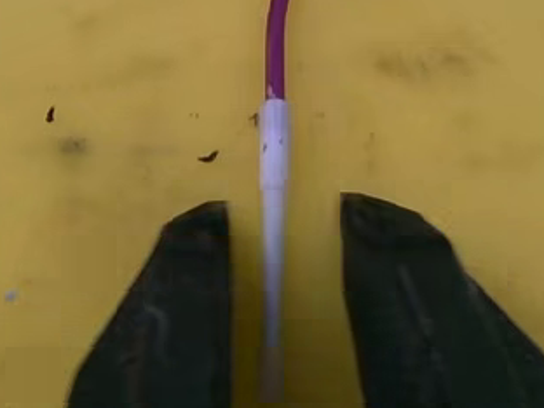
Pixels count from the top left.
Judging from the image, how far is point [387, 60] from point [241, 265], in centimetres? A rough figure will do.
4 centimeters
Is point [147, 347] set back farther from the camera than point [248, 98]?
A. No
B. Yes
A. No
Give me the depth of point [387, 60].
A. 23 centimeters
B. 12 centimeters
B. 12 centimeters
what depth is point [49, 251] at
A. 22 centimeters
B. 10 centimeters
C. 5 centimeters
B. 10 centimeters
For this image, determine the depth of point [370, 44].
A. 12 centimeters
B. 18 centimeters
A. 12 centimeters
